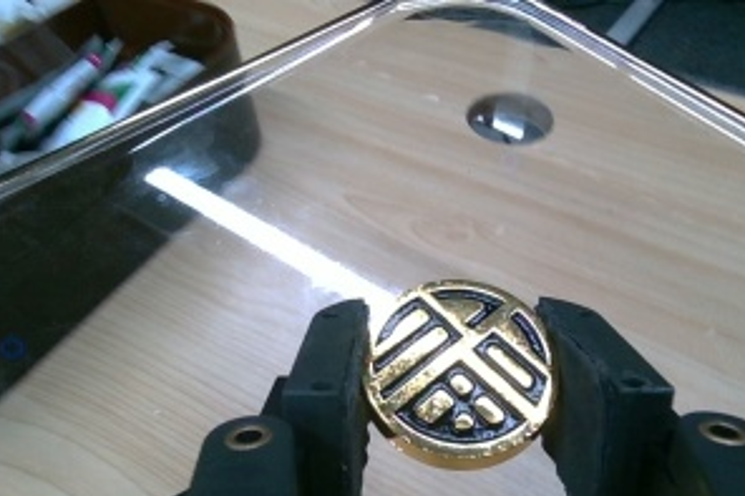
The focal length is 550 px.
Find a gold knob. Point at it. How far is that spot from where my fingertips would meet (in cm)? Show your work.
Where the fingertips would meet: at (447, 333), depth ~ 11.2 cm
Gold knob: at (459, 368), depth ~ 8.8 cm
Forward = object depth - fingertip depth = 8.8 - 11.2 = -2.4 cm
Right of the fingertips ~ 0.0 cm
Down from the fingertips ~ 0.4 cm
Distance = sqrt(forward**2 + right**2 + down**2) = sqrt((-2.4)**2 + 0.0**2 + 0.4**2) = 2.4 cm
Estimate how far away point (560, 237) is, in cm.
26.3
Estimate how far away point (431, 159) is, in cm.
29.8
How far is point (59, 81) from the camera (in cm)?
25.7
